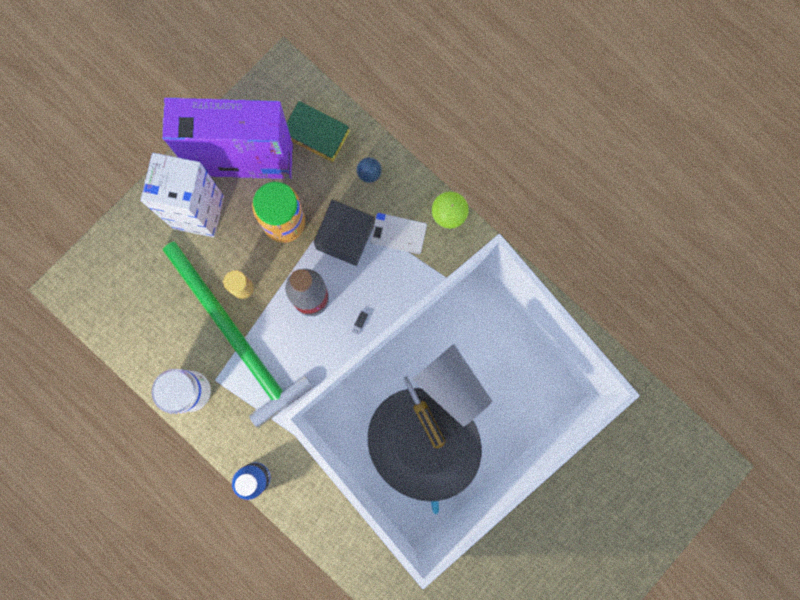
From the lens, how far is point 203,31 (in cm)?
238.6

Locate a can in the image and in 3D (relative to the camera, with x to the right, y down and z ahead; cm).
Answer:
(180, 391), at (-32.6, 13.6, 121.5)

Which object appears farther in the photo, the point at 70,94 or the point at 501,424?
the point at 70,94

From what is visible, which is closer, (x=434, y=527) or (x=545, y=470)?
(x=545, y=470)

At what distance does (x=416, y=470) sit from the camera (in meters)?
1.252

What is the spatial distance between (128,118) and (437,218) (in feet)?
4.474

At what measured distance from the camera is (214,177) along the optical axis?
4.519 ft

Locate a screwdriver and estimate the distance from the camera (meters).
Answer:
[426,418], 1.204 meters

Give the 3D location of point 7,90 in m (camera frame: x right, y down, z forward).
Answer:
(-1.124, -0.600, 2.341)

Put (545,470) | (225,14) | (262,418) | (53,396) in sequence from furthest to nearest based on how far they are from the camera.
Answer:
(225,14), (53,396), (262,418), (545,470)

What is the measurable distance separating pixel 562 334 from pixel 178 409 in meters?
0.582

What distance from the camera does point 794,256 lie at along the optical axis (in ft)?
7.829

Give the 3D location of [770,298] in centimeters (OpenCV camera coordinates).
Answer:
(107.4, -0.4, 236.9)

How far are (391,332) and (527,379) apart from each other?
32.4 centimetres

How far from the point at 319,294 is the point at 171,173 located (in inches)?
10.74

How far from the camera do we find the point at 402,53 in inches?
94.68

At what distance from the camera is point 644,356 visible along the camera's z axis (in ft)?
7.656

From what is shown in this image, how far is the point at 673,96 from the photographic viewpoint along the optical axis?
7.960 ft

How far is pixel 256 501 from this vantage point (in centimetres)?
132.0
